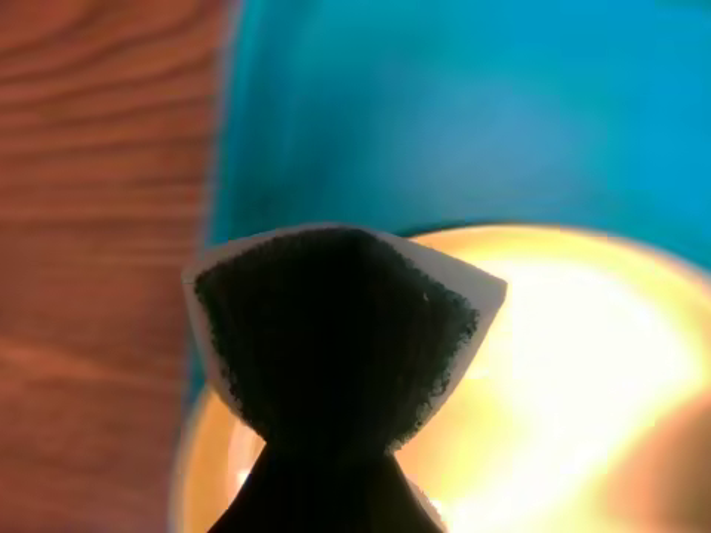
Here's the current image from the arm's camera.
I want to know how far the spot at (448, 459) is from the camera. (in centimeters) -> I'd estimate 16.4 cm.
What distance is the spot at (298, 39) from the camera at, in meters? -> Looks like 0.141 m.
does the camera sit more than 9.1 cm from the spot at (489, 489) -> yes
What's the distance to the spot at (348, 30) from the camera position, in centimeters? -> The camera is 14.1 cm from the spot at (348, 30).
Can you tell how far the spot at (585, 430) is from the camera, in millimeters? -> 162 mm or so.
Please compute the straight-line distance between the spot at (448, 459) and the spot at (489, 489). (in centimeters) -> Best guess: 1.8 cm.
